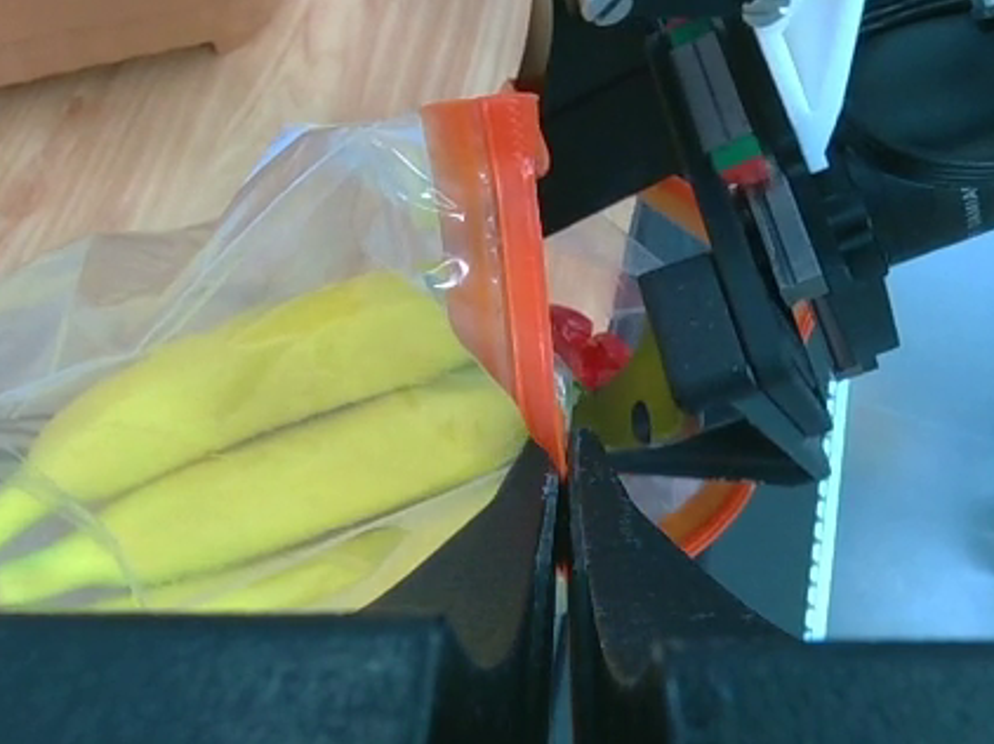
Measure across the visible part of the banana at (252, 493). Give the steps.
True size ≈ 3.1 cm
Edges: (236, 448), (273, 552)
Apparent size = sqrt((273 - 236)^2 + (552 - 448)^2) = 110 px
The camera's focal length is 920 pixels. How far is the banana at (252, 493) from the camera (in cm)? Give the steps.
Depth = focal length * true size / apparent size = 920 * 3.1 / 110 = 25.9 cm
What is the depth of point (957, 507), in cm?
49.4
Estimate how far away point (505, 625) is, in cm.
7.4
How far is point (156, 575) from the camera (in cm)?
25.7
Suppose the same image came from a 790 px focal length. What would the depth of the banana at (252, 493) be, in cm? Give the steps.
Depth = focal length * true size / apparent size = 790 * 3.1 / 110 = 22.3 cm
